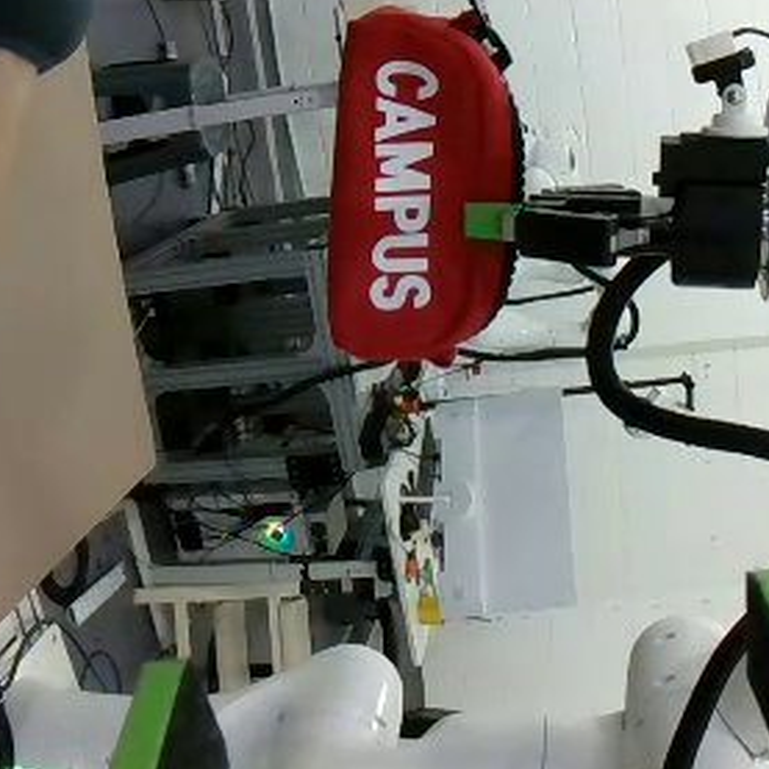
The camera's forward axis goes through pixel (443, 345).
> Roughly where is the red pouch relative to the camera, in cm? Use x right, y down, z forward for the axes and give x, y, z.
(-1.0, -12.7, 56.8)
